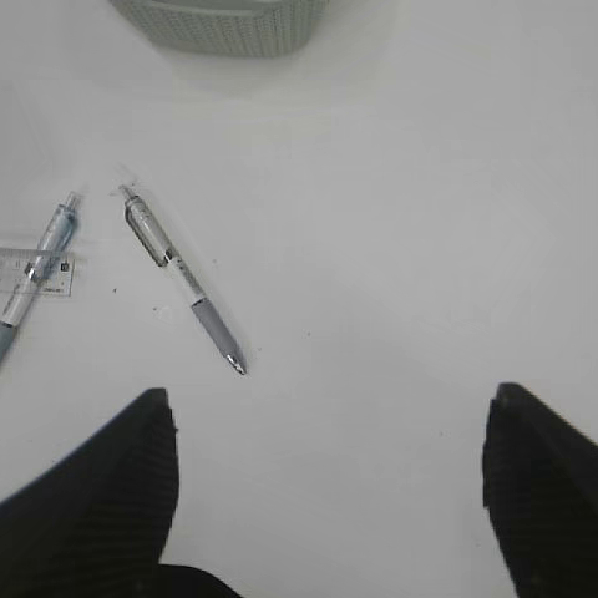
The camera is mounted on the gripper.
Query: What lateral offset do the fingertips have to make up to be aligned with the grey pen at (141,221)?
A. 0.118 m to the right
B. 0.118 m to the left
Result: B. 0.118 m to the left
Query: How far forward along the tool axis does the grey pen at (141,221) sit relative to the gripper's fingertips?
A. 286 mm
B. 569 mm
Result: A. 286 mm
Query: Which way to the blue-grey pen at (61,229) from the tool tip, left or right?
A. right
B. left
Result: B. left
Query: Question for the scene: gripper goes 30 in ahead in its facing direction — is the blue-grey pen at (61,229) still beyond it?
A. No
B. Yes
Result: A. No
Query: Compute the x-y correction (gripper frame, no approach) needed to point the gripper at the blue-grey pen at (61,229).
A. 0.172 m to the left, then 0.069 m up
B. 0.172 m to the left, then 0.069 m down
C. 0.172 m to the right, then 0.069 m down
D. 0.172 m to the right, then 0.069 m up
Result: B. 0.172 m to the left, then 0.069 m down
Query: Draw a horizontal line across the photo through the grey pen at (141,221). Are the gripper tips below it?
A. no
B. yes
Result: B. yes
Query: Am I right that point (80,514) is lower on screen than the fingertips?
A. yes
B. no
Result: A. yes
